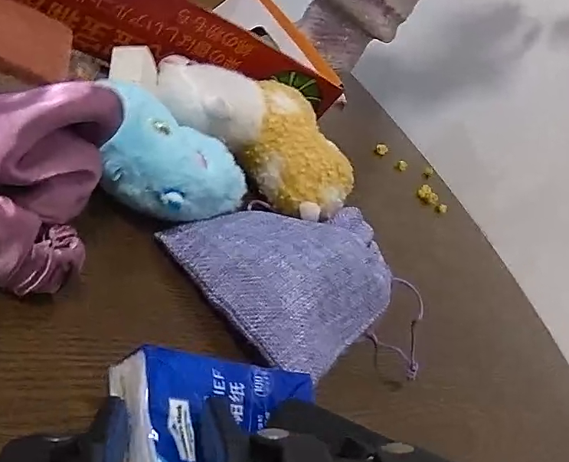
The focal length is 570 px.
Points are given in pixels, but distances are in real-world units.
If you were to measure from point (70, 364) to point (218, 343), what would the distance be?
0.072 metres

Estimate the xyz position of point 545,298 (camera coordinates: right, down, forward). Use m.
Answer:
(0.356, 0.083, 0.711)

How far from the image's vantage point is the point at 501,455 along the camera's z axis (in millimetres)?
348

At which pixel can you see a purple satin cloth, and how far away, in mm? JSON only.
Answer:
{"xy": [24, 174], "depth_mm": 166}

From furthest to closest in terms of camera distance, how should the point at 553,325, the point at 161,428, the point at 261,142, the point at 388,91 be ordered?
the point at 388,91 → the point at 553,325 → the point at 261,142 → the point at 161,428

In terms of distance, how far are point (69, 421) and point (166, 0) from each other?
249 millimetres

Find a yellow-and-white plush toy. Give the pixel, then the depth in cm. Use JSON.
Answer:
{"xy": [277, 128], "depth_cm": 33.3}

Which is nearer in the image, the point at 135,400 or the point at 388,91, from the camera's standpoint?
the point at 135,400

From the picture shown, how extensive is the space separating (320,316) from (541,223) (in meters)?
0.605

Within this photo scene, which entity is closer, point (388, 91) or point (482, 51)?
point (482, 51)

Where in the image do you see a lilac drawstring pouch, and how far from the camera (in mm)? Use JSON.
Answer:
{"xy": [285, 273], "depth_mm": 239}

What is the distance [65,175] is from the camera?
0.183 meters

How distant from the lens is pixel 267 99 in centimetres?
34.0

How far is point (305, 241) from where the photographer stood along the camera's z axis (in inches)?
10.29

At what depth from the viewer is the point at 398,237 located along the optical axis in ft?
1.606

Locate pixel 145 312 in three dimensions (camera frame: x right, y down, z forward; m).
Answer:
(-0.053, 0.031, 0.213)

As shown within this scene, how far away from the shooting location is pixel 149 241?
0.809ft

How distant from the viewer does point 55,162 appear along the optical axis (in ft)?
0.574

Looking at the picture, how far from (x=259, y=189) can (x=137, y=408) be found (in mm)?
219

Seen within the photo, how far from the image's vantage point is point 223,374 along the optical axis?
15.8 cm

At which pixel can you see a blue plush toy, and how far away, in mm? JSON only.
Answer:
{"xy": [170, 158], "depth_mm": 238}
